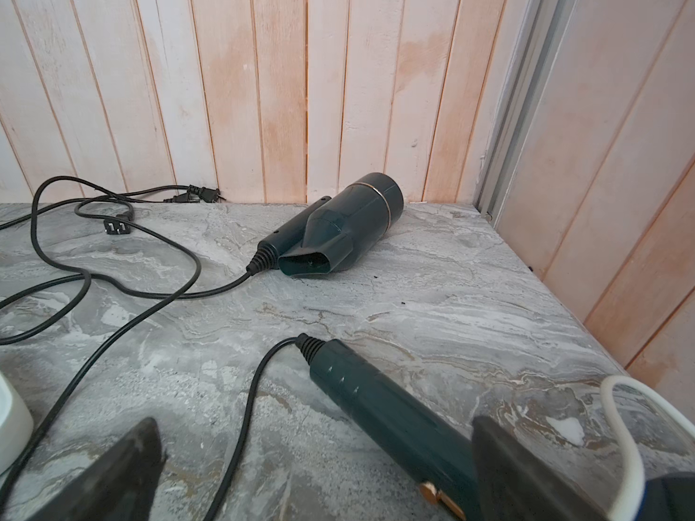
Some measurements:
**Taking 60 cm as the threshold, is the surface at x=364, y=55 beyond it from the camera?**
No

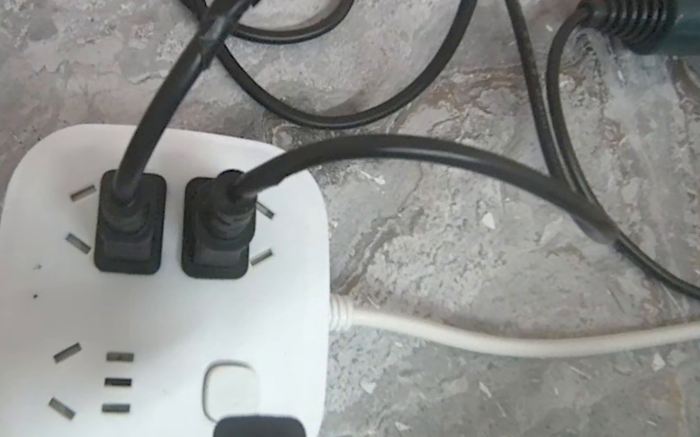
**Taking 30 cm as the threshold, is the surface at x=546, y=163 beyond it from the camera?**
No

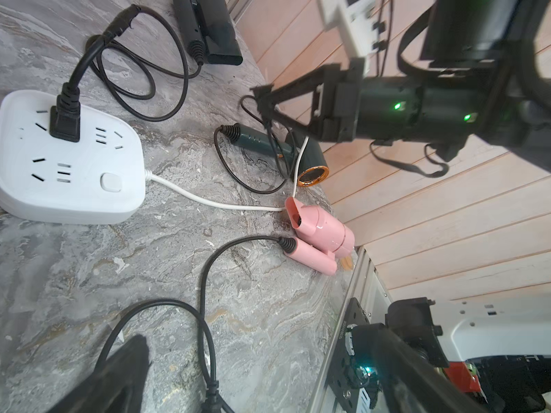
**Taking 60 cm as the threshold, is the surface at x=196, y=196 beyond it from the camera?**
No

